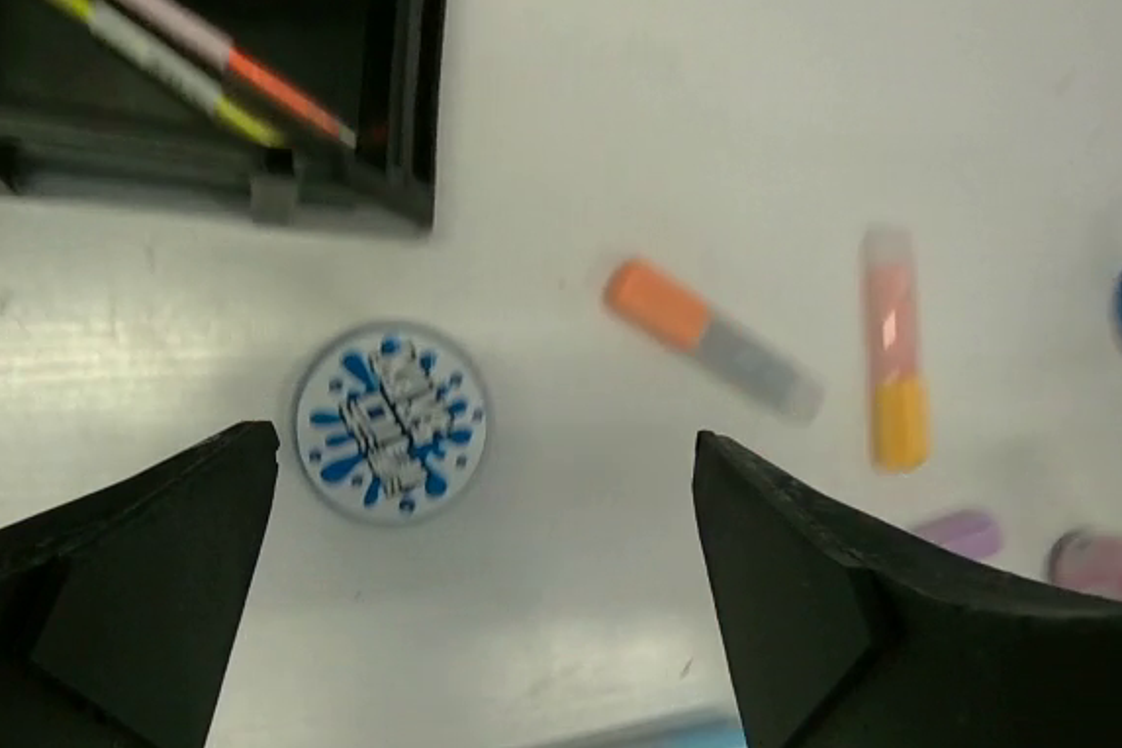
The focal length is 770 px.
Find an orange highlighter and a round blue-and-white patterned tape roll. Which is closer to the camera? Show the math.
Orange highlighter: at (643, 294), depth ≈ 32.1 cm
Round blue-and-white patterned tape roll: at (390, 416), depth ≈ 23.3 cm
Compare the depths: 23.3 < 32.1
Closer: round blue-and-white patterned tape roll
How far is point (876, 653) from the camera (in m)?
0.074
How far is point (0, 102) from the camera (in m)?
0.198
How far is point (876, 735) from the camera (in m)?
0.074
